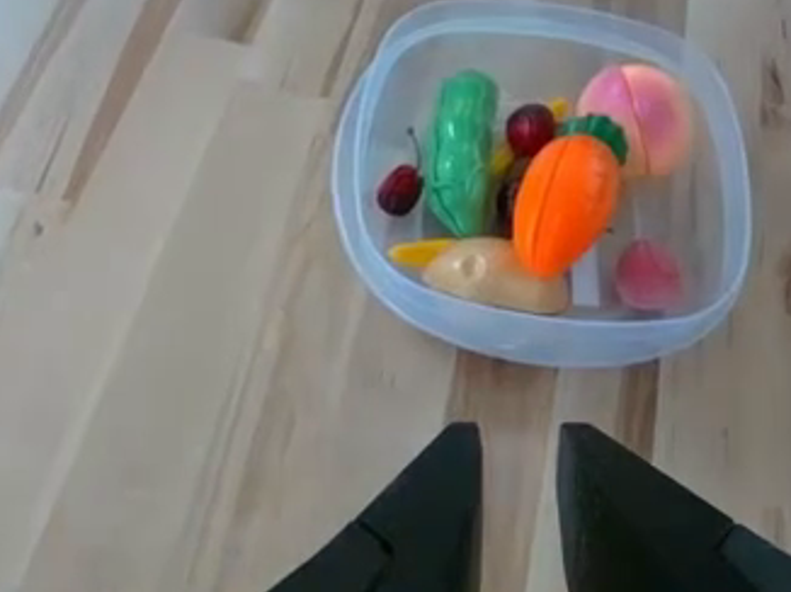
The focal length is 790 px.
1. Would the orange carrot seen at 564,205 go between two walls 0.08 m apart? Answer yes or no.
yes
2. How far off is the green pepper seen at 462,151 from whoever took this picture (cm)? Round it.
33
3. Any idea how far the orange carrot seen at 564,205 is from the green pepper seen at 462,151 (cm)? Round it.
6
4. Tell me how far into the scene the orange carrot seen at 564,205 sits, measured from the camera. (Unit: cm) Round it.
30
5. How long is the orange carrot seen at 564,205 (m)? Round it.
0.06
